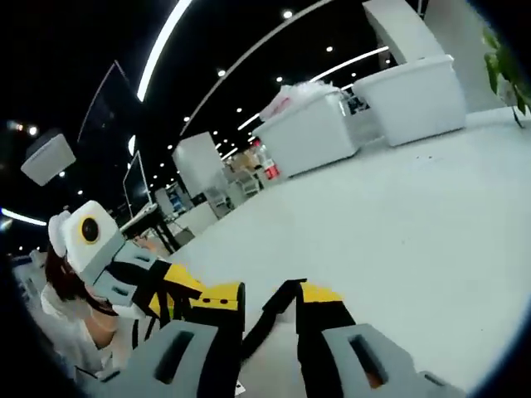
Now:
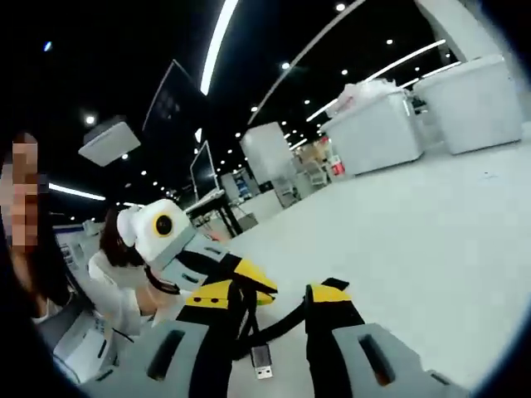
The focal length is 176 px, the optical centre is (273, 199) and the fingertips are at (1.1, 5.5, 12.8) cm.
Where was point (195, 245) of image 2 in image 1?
[124, 254]
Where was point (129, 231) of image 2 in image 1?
[59, 241]
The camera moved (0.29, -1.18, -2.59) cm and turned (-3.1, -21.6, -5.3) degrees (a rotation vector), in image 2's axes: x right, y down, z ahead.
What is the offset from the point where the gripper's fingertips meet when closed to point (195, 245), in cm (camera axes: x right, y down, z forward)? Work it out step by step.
Same point in image 1: (124, 254)
Lens distortion: too large to triangulate
Estimated depth: about 19.4 cm
Right of the camera: about -9.6 cm
Down from the camera: about 5.6 cm
From the fingertips = (right, down, depth) - fingertips = (-9.6, 5.6, 19.4) - (1.1, 5.5, 12.8) = (-10.7, 0.1, 6.6) cm
If I closed now, would that point be between the fingertips? no
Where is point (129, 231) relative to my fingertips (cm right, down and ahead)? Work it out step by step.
Same point in image 1: (59, 241)
Lens distortion: too large to triangulate
Estimated depth: about 14.8 cm
Right of the camera: about -16.5 cm
Down from the camera: about 3.6 cm
From the fingertips = (right, down, depth) - fingertips = (-16.5, 3.6, 14.8) - (1.1, 5.5, 12.8) = (-17.6, -1.9, 2.0) cm
If I closed now, would that point be between the fingertips? no
